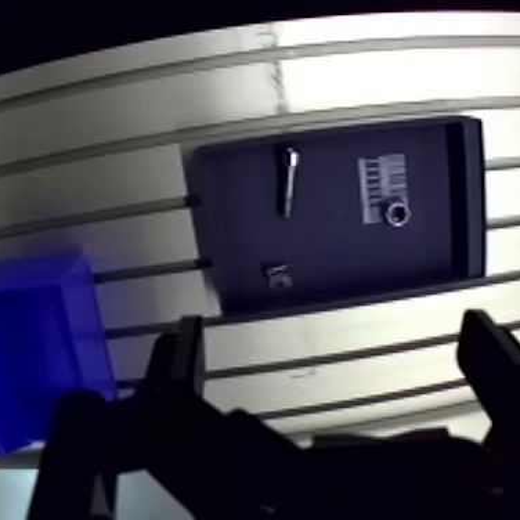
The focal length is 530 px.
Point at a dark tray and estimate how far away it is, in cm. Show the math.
Position in the image: (351, 259)
Opposite edges: (197, 233), (483, 196)
Apparent size = √((483 − 197)² + (233 − 196)²) = 288 px
True size ≈ 22.0 cm
Depth = focal length × true size / apparent size = 530 × 22.0 / 288 = 40.5 cm
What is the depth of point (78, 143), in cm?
37.8
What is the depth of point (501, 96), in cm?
36.7
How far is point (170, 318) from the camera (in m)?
0.43
